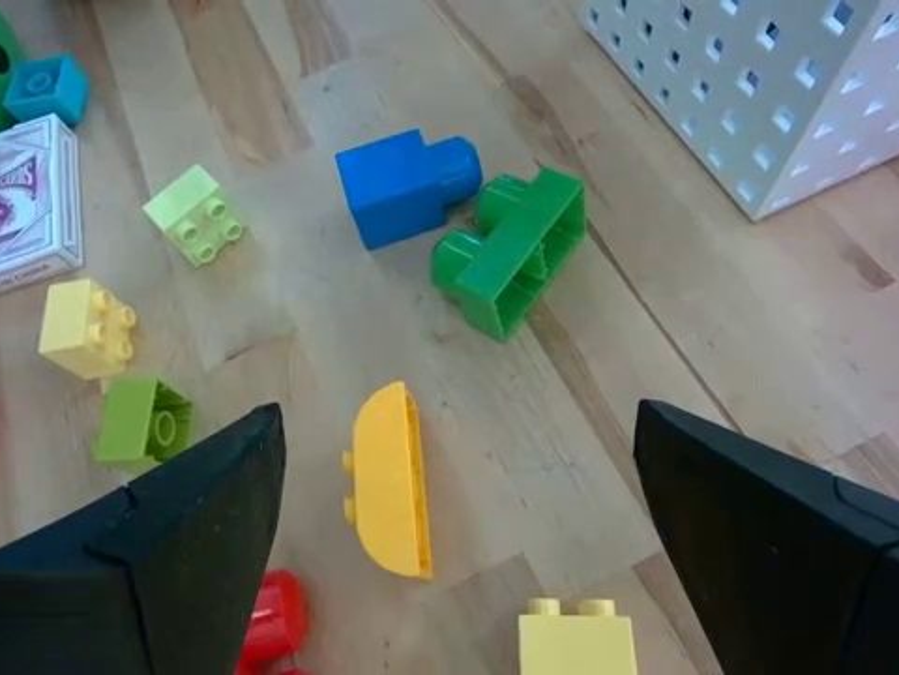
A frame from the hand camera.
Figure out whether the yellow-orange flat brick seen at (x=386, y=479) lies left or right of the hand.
It's left for the yellow-orange flat brick seen at (x=386, y=479).
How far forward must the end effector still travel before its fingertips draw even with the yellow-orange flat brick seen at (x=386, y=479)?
Approximately 7.5 centimetres.
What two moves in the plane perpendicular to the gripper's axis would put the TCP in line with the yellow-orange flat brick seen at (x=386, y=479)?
The in-plane displacement from the gripper axis to the yellow-orange flat brick seen at (x=386, y=479) amounts to 2.1 centimetres to the left and 5.9 centimetres down.
